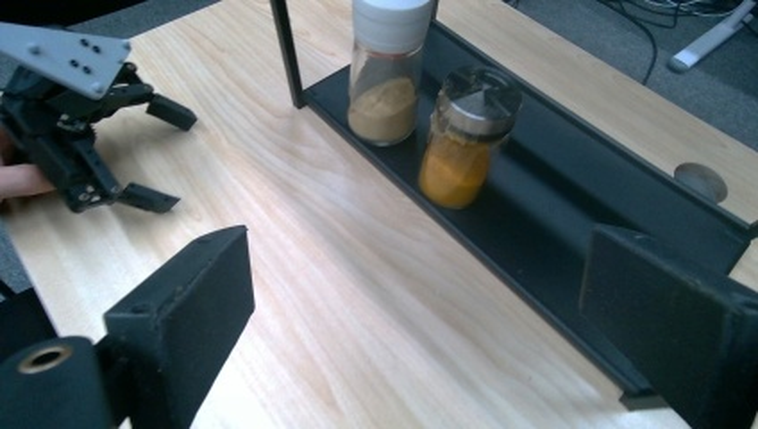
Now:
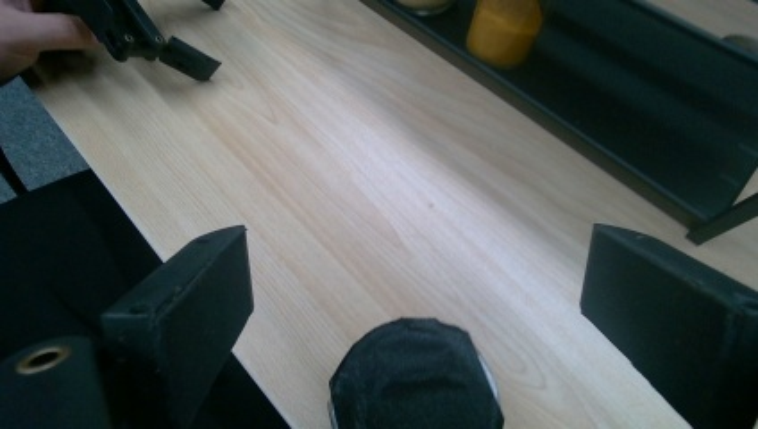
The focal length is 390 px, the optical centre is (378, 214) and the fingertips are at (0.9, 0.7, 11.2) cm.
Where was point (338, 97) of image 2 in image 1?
[291, 232]
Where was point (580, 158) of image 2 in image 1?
[522, 306]
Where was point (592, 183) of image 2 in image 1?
[531, 335]
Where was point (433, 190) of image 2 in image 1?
[372, 341]
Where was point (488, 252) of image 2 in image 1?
[419, 415]
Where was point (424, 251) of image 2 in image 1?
[356, 411]
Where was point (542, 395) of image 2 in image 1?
out of view
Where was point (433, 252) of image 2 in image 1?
[364, 414]
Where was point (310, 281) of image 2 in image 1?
out of view
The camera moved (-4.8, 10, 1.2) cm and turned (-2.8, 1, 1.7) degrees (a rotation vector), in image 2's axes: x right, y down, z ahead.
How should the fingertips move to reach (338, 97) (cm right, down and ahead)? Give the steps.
Same point in image 1: (291, 232)
Lens distortion: small
Corrected for the turn = (291, 232) rotated by (2.8, -1, -1.7) degrees = (284, 216)
Shift in y = 216 - 97 = 119 px
Pixels from centre = 216 - 214 = 2 px
Depth = (focal length · move down - pixels from centre · move ahead) / shift = (390 · 10 - 2 · 1.2) / 119 = (3900 - 2.4) / 119 = 3897.6 / 119 = 32.8 cm
Right of the camera = (x - centre x) · depth / focal length = (338 - 378) · 32.8 / 390 = -3.4 cm
Down from the camera = (y - centre y) · depth / focal length = (97 - 214) · 32.8 / 390 = -9.8 cm
From the fingertips = (right, down, depth) - fingertips = (-3.4, -9.8, 32.8) - (0.9, 0.7, 11.2) = (-4.3, -10.5, 21.6) cm
If I closed now, would that point be between the fingertips? no
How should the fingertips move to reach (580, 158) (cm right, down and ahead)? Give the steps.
Same point in image 1: (522, 306)
Lens distortion: small
Corrected for the turn = (522, 306) rotated by (2.8, -1, -1.7) degrees = (515, 281)
Shift in y = 281 - 158 = 123 px
Pixels from centre = 281 - 214 = 67 px
Depth = (focal length · move down - pixels from centre · move ahead) / shift = (390 · 10 - 67 · 1.2) / 123 = (3900 - 80.4) / 123 = 3819.6 / 123 = 31.1 cm
Right of the camera = (x - centre x) · depth / focal length = (580 - 378) · 31.1 / 390 = 16.1 cm
Down from the camera = (y - centre y) · depth / focal length = (158 - 214) · 31.1 / 390 = -4.5 cm
From the fingertips = (right, down, depth) - fingertips = (16.1, -4.5, 31.1) - (0.9, 0.7, 11.2) = (15.2, -5.2, 19.9) cm
If I closed now, would that point be between the fingertips? no
